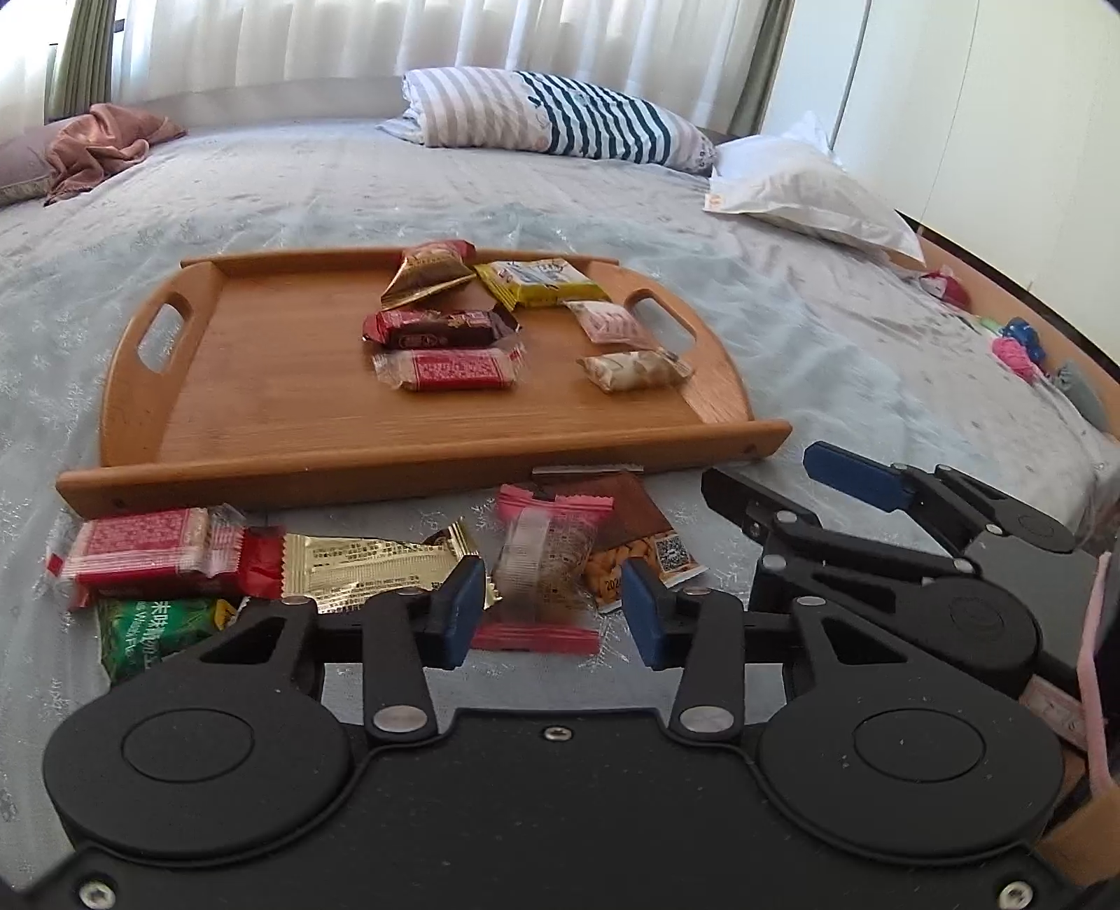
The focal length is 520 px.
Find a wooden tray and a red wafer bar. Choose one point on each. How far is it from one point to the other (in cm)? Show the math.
Wooden tray: at (266, 409), depth: about 23.5 cm
Red wafer bar: at (488, 367), depth: about 28.7 cm
Difference across the image: about 11.1 cm
Depth difference = 28.7 - 23.5 = 5.2 cm
Straight-line distance = sqrt(difference across the image^2 + depth difference^2) = sqrt(11.1^2 + 5.2^2) = 12.3 cm
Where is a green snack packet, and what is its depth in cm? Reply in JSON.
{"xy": [141, 633], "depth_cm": 11.5}
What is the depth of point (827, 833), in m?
0.037
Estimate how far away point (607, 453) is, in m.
0.239
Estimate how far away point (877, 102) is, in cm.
106.0
